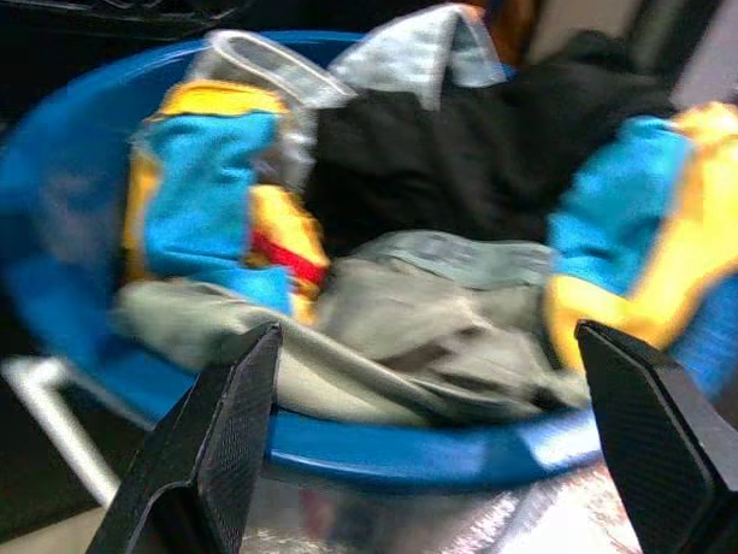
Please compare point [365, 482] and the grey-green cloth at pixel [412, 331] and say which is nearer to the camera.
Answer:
I'd say point [365, 482].
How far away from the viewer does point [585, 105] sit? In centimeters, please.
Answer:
Estimated at 24.0 cm.
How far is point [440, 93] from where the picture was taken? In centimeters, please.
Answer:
28.2 cm, roughly.
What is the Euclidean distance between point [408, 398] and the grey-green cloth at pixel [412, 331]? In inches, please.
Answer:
Somewhere around 1.0 in.
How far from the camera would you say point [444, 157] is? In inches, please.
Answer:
Around 9.6 in.
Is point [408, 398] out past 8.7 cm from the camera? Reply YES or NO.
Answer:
YES
